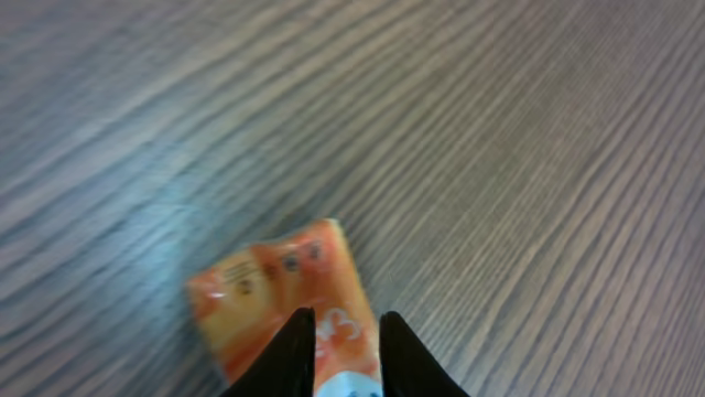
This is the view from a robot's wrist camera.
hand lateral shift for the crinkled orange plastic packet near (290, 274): 2 cm to the left
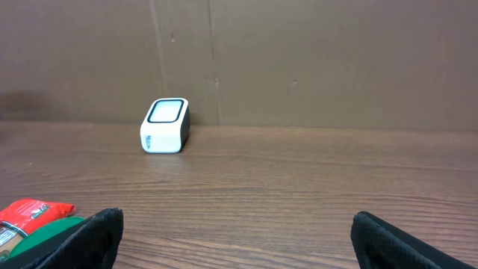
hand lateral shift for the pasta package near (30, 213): 28 cm to the left
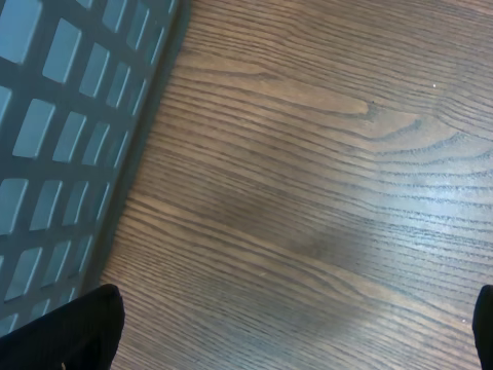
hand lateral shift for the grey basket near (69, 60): 10 cm to the left
